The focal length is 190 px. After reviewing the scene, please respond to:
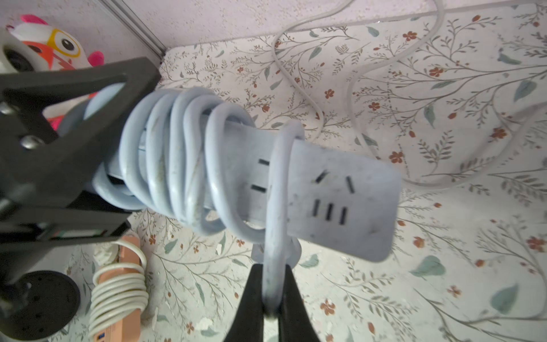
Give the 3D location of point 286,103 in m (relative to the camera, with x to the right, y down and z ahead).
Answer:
(0.028, -0.111, 0.356)

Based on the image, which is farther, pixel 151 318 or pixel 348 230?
pixel 151 318

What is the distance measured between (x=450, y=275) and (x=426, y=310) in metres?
0.04

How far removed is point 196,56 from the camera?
51.1 centimetres

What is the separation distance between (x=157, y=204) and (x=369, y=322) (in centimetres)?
25.7

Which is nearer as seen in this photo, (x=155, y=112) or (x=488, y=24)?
(x=155, y=112)

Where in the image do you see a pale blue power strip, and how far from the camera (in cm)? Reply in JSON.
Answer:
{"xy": [340, 192], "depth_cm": 8.5}

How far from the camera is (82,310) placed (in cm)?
38.4

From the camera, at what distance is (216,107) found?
0.09 metres

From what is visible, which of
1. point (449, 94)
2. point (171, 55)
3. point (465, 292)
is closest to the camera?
point (465, 292)

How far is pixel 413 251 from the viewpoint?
0.22 meters

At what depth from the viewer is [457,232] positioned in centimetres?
21.4

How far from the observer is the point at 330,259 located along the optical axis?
25.1cm

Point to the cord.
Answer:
(275, 207)

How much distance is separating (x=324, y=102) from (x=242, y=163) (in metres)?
0.28

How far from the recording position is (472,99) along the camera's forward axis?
0.812 ft

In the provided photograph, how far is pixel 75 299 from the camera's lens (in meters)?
0.39

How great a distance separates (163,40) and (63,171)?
67.6 cm

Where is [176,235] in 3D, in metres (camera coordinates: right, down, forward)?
(-0.176, 0.118, 0.355)
